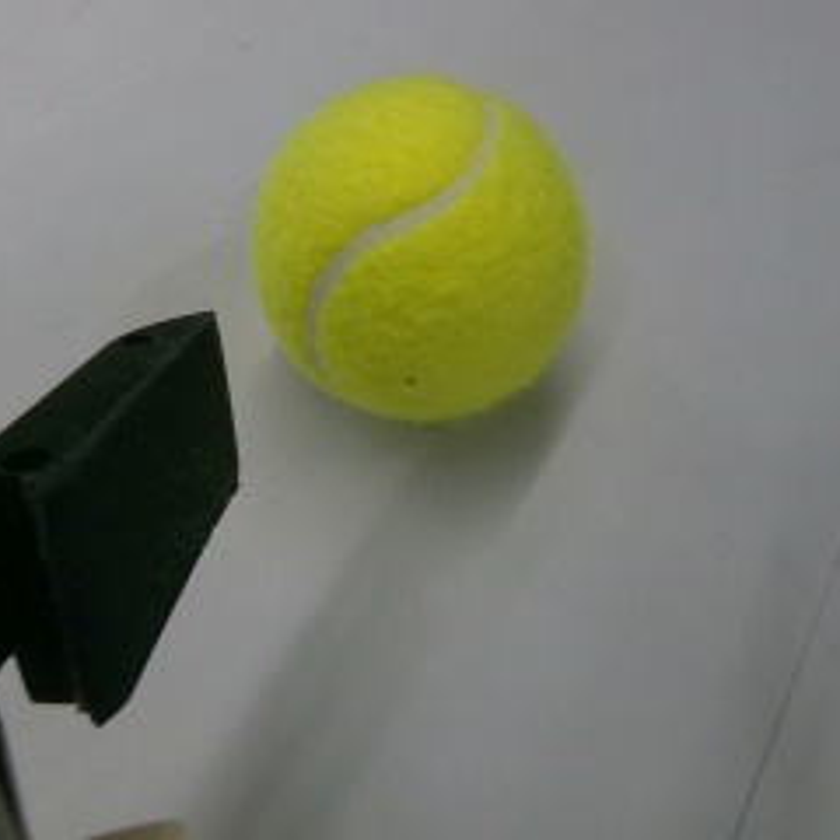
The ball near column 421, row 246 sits 5 in from the camera.
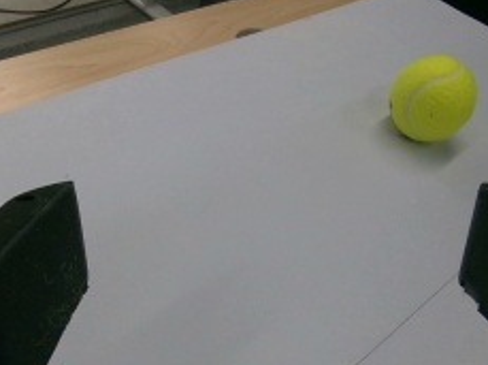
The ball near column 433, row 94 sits 14 in from the camera.
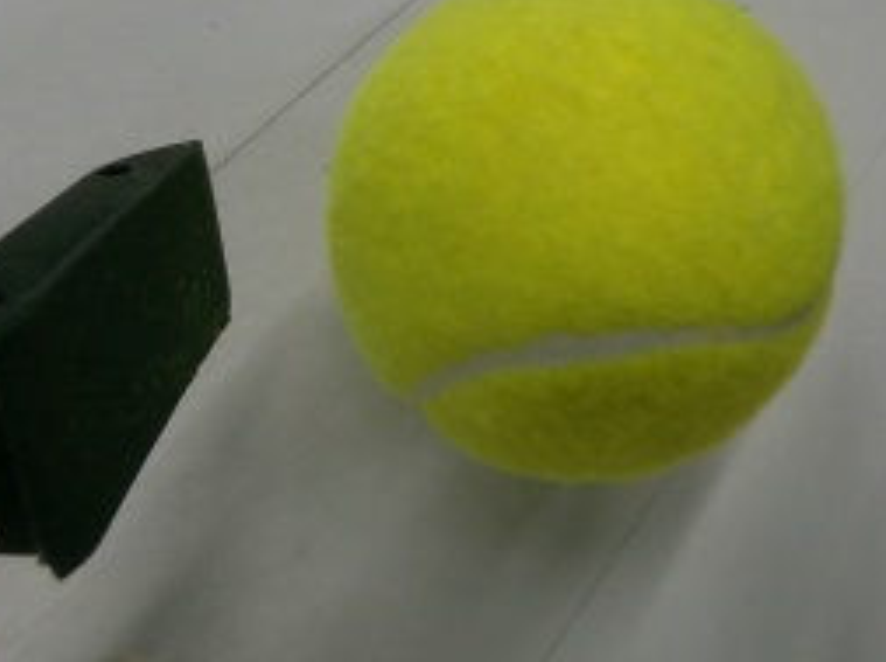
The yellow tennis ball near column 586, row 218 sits 3 in from the camera.
